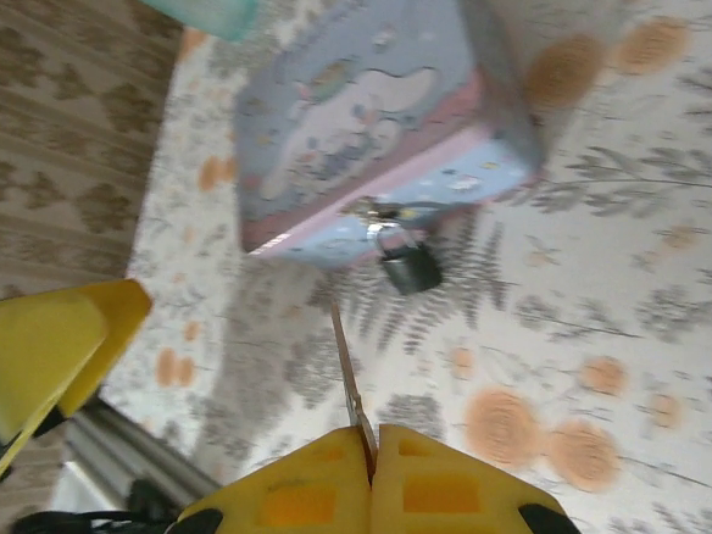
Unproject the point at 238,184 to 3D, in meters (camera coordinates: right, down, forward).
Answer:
(-0.077, -0.054, 0.313)

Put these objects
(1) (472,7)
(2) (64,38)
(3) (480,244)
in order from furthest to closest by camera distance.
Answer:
(2) (64,38)
(3) (480,244)
(1) (472,7)

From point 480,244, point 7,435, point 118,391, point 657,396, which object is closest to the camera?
point 7,435

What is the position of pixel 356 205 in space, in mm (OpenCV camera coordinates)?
(0, -32, 252)

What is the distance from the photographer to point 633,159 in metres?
0.225

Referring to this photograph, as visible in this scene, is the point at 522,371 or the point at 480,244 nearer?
the point at 522,371

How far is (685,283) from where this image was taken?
0.658 ft

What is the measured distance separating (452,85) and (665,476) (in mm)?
189

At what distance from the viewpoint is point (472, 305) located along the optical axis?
0.877 ft

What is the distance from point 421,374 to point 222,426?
0.674ft

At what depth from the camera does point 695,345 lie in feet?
0.637

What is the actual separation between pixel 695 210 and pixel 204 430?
39.2cm

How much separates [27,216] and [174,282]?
235 millimetres

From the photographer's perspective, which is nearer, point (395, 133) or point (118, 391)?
point (395, 133)

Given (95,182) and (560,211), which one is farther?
(95,182)

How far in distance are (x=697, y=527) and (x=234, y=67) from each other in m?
0.523

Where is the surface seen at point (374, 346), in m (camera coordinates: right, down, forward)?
(0.012, 0.052, 0.308)

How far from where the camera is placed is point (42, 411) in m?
0.127

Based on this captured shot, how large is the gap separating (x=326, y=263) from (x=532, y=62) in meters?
0.176

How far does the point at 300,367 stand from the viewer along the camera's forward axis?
351mm

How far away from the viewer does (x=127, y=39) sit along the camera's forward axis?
64.6 cm

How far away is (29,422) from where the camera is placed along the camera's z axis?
123 millimetres

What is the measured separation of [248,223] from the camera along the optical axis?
297mm
